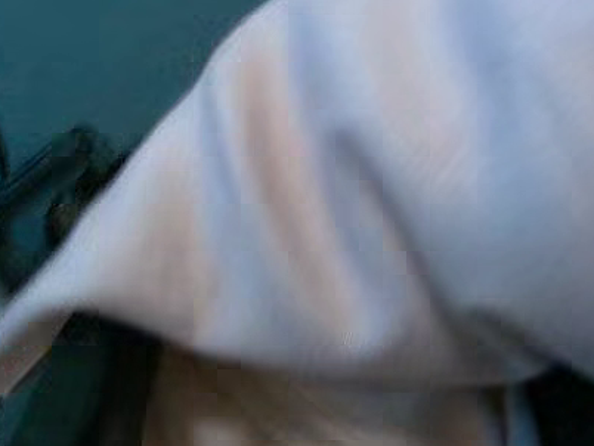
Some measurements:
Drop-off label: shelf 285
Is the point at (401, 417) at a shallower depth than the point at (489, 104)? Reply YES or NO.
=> NO.
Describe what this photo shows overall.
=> A blurry, close-up view is mostly filled by a pale piece of fabric with soft folds and bluish and peach tints. Behind it on the left is a dark teal area with some dark, unclear shapes. Something tan is partly visible below the fabric's lower edge.
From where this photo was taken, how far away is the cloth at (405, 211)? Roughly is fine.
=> About 59 mm.
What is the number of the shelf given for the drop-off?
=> 285
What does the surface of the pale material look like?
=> It has soft folds with blurry bluish and peach streaks.
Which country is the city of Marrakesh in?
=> Morocco
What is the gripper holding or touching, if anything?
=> Can't tell; no gripper is clearly visible
